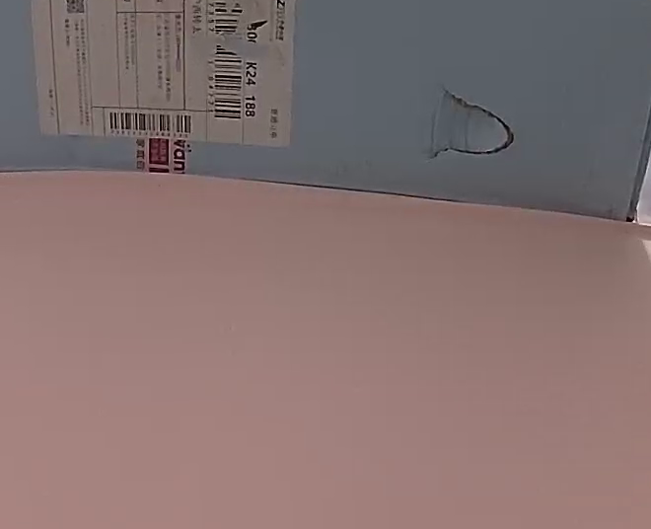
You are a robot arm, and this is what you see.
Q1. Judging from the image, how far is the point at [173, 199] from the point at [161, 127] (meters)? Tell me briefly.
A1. About 0.043 m, straight-line.

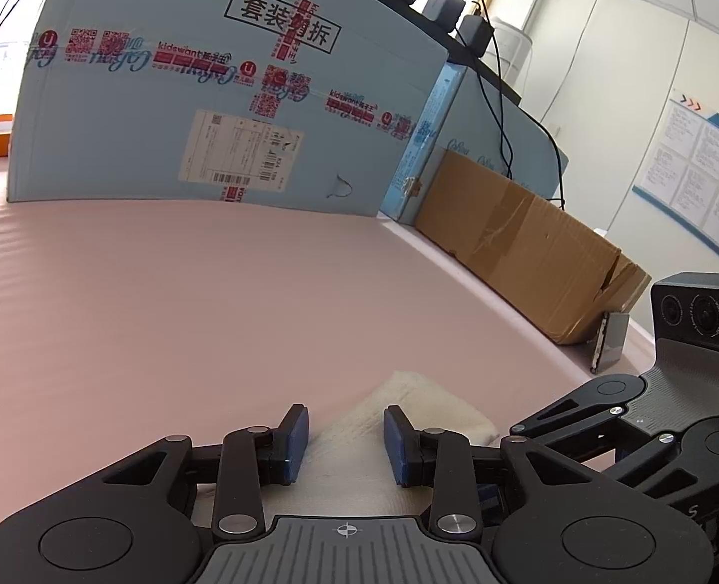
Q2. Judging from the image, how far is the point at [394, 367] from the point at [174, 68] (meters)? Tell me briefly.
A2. About 0.318 m, straight-line.

